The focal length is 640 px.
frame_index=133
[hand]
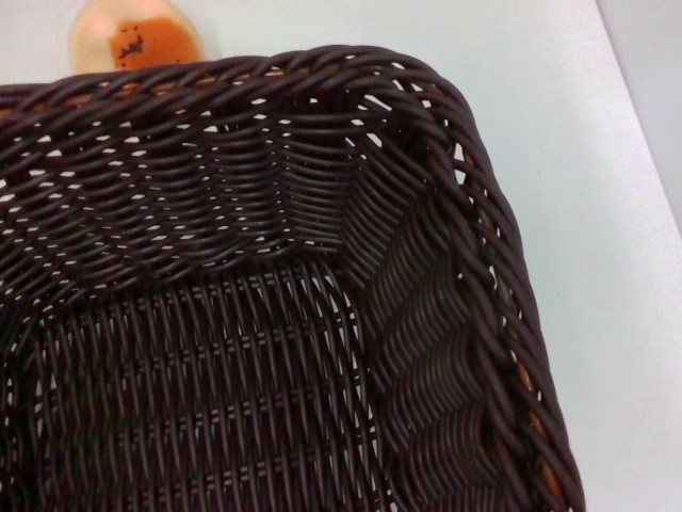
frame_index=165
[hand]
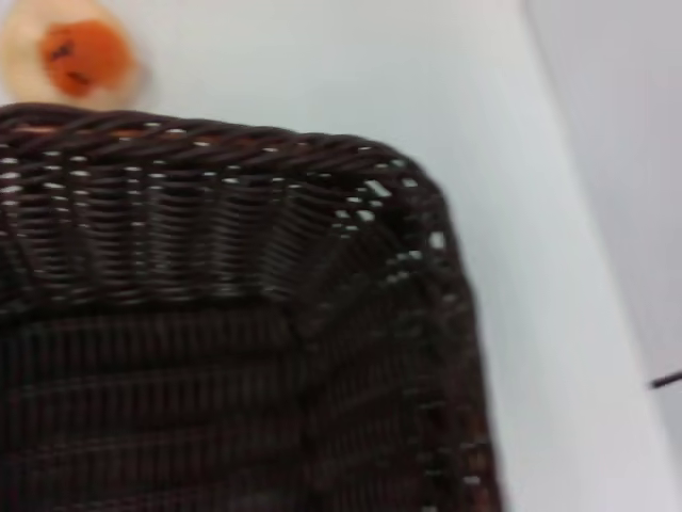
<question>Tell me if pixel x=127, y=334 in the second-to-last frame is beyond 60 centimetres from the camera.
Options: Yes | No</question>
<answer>No</answer>
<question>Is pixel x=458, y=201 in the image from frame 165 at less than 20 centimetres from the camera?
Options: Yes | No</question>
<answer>No</answer>
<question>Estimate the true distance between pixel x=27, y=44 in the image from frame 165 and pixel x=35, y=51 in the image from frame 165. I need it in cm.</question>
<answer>0.6 centimetres</answer>
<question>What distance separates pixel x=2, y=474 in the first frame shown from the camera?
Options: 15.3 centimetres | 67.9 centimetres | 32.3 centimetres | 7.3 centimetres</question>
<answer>32.3 centimetres</answer>
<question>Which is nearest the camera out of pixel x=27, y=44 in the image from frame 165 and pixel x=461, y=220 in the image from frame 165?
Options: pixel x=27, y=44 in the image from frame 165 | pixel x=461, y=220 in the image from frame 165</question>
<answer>pixel x=27, y=44 in the image from frame 165</answer>
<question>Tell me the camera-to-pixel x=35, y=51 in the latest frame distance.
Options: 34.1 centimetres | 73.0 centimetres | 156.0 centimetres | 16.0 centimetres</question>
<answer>34.1 centimetres</answer>
